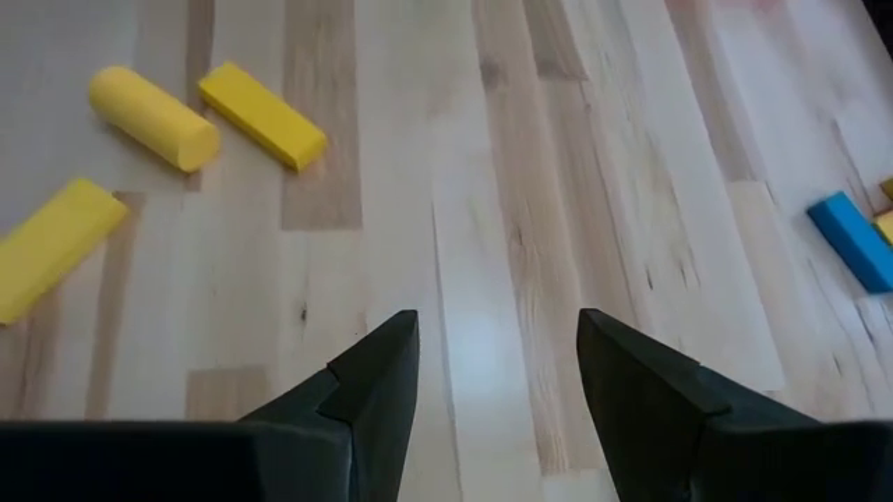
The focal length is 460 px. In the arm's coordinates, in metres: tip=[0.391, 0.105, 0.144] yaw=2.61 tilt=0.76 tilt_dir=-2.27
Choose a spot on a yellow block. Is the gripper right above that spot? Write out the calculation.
Yellow block: pixel (53, 239)
Going straight down, the gripper lands at: (430, 390)
Offset right in the picture ≈ -0.189 m
Offset up in the picture ≈ 0.065 m
Picture right, in the arm's axes = (cos(yaw), sin(yaw)) = (cos(2.61), sin(2.61)) = (-0.862, 0.507)
Picture up, in the arm's axes = (-sin(yaw), cos(yaw)) = (-0.507, -0.862)
Move = offset right × picture right + offset up × picture up = -0.189 × (-0.862, 0.507) + 0.065 × (-0.507, -0.862) = (0.130, -0.152) m
Goal = tip + move = (0.391, 0.105) + (0.130, -0.152) = (0.521, -0.047) m
Distance to move = √(0.130² + (-0.152)²) = 0.200 m
Lined up (within 0.02 m)? 0.200 ≥ 0.02, so no
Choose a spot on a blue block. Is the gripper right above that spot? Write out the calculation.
Blue block: pixel (847, 230)
Going straight down, the gripper lands at: (430, 390)
Offset right in the picture ≈ 0.297 m
Offset up in the picture ≈ 0.112 m
Picture right, in the arm's axes = (cos(yaw), sin(yaw)) = (cos(2.61), sin(2.61)) = (-0.862, 0.507)
Picture up, in the arm's axes = (-sin(yaw), cos(yaw)) = (-0.507, -0.862)
Move = offset right × picture right + offset up × picture up = 0.297 × (-0.862, 0.507) + 0.112 × (-0.507, -0.862) = (-0.313, 0.054) m
Goal = tip + move = (0.391, 0.105) + (-0.313, 0.054) = (0.078, 0.159) m
Distance to move = √((-0.313)² + 0.054²) = 0.318 m
Lined up (within 0.02 m)? 0.318 ≥ 0.02, so no
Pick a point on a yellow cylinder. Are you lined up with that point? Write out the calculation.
Yellow cylinder: pixel (129, 99)
Going straight down, the gripper lands at: (430, 390)
Offset right in the picture ≈ -0.166 m
Offset up in the picture ≈ 0.140 m
Picture right, in the arm's axes = (cos(yaw), sin(yaw)) = (cos(2.61), sin(2.61)) = (-0.862, 0.507)
Picture up, in the arm's axes = (-sin(yaw), cos(yaw)) = (-0.507, -0.862)
Move = offset right × picture right + offset up × picture up = -0.166 × (-0.862, 0.507) + 0.140 × (-0.507, -0.862) = (0.072, -0.205) m
Goal = tip + move = (0.391, 0.105) + (0.072, -0.205) = (0.463, -0.100) m
Distance to move = √(0.072² + (-0.205)²) = 0.217 m
Lined up (within 0.02 m)? 0.217 ≥ 0.02, so no
